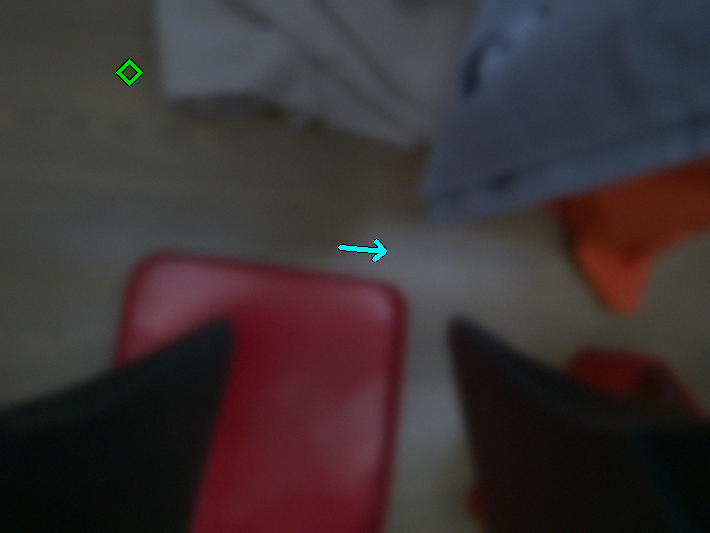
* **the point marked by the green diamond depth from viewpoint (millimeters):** 278
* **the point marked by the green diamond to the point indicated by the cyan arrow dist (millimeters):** 208
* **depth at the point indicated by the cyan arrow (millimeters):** 326
